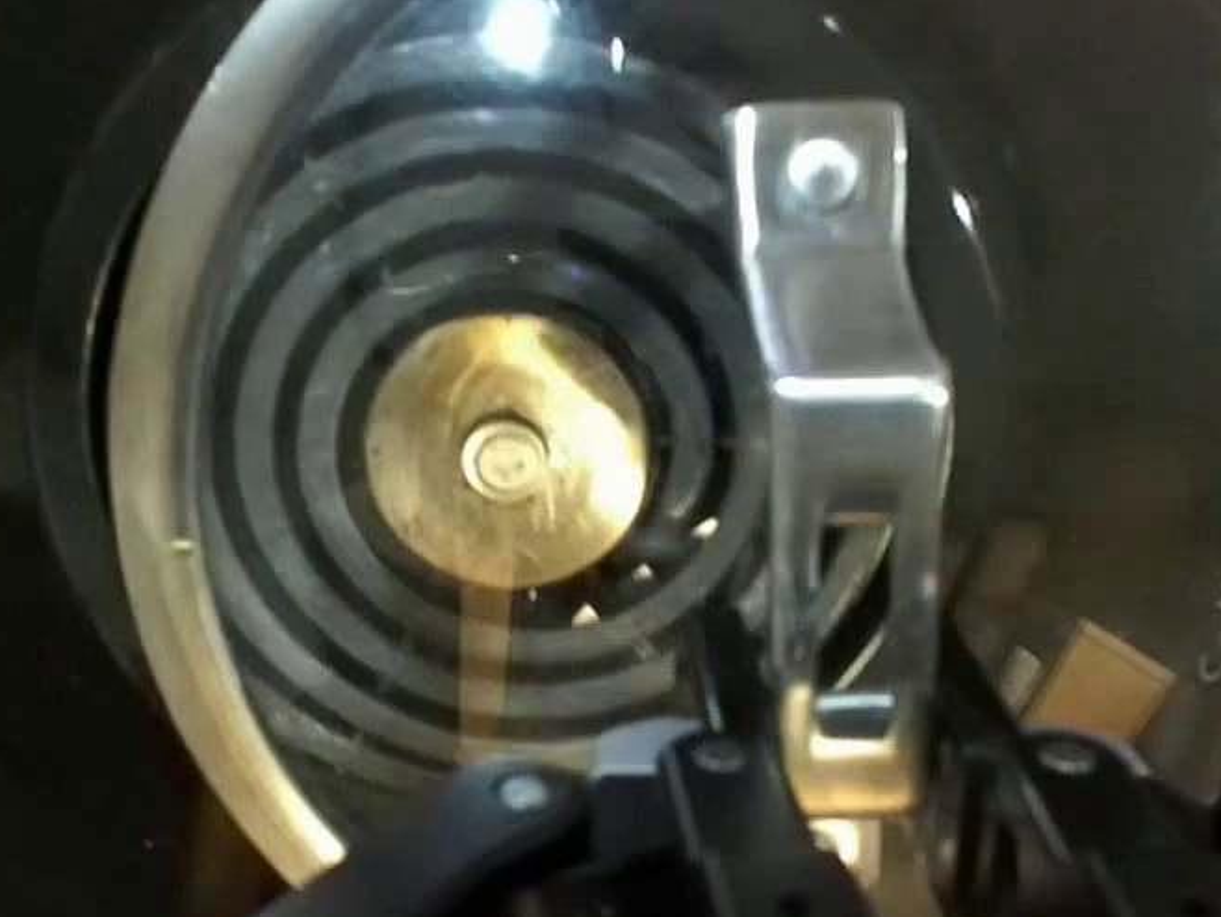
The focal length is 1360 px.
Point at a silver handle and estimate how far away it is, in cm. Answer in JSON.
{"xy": [863, 431], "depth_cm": 13.8}
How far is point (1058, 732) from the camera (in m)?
0.139
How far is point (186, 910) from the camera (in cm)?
30.3
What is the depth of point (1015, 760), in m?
0.135
